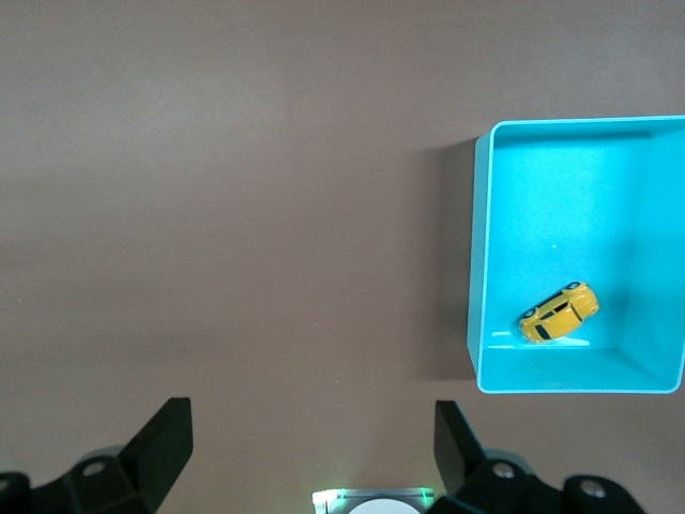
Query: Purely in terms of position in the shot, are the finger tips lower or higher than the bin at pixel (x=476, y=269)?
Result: Lower.
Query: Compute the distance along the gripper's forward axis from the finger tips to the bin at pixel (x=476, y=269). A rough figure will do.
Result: Approx. 36 cm.
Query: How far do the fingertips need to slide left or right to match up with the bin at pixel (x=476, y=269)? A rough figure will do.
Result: 18 cm to the right.
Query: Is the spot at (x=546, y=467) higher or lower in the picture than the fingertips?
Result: Lower.
